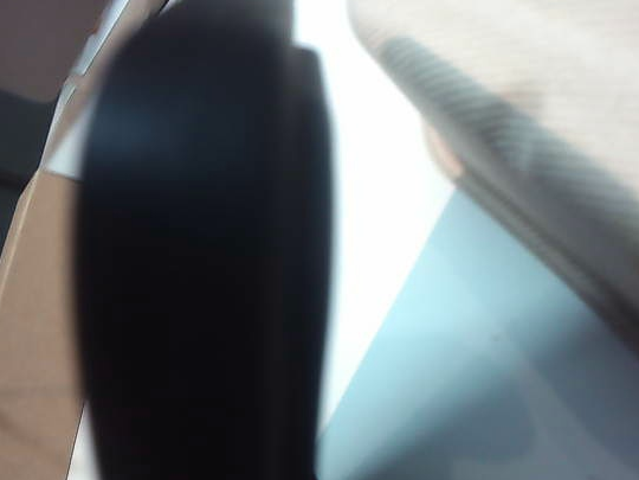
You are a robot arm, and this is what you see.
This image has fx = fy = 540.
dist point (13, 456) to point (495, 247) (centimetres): 33
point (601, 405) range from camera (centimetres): 9
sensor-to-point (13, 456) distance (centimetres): 32
